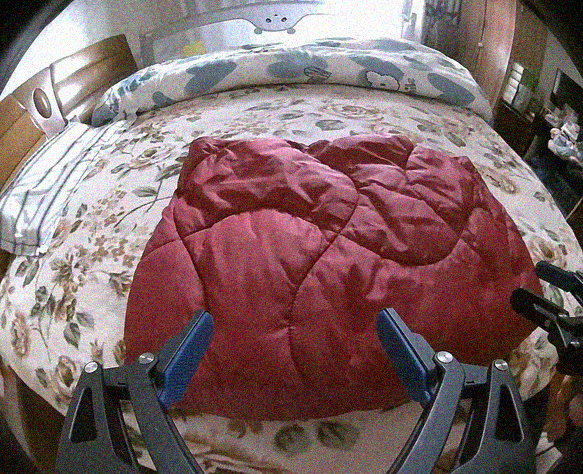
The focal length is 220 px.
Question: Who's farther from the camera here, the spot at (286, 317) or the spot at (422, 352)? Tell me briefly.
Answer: The spot at (286, 317) is the more distant one.

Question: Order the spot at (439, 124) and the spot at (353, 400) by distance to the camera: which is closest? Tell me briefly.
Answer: The spot at (353, 400) is nearer.

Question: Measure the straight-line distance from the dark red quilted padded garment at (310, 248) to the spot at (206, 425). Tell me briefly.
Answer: Somewhere around 237 mm.

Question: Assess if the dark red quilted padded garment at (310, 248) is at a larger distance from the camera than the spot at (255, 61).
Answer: no

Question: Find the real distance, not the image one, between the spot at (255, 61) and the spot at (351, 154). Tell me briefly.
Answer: Around 848 mm, point to point.

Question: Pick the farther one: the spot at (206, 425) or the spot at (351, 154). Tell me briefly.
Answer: The spot at (351, 154).

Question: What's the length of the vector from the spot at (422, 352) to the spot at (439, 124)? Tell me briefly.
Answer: Best guess: 921 mm.

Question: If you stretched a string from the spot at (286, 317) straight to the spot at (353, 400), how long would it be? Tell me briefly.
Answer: Close to 95 mm.

